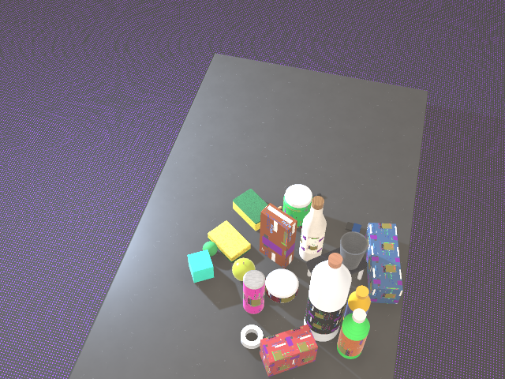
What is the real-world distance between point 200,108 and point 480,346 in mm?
1273

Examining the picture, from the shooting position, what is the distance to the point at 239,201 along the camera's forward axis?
175.8 centimetres

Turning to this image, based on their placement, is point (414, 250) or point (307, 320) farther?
point (414, 250)

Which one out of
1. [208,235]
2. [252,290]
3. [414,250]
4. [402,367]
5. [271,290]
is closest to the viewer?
[252,290]

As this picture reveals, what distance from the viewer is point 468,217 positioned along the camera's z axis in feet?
8.365

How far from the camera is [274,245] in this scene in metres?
1.620

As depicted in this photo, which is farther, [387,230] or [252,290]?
[387,230]

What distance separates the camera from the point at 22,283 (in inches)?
92.23

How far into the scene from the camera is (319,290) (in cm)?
136.6

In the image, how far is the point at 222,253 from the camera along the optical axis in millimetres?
1693

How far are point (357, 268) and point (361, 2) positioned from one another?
2228 mm

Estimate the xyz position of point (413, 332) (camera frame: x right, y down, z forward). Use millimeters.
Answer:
(570, 506, 2237)

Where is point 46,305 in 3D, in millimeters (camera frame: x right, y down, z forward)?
(-748, 422, 2285)

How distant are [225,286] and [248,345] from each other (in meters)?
0.183

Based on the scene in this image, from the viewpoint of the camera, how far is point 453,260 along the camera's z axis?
2.424 m

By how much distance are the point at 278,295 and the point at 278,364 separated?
191 mm

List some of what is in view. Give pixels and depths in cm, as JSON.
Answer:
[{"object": "block", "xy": [200, 266], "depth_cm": 160.9}]

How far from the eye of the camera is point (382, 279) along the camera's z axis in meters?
1.569
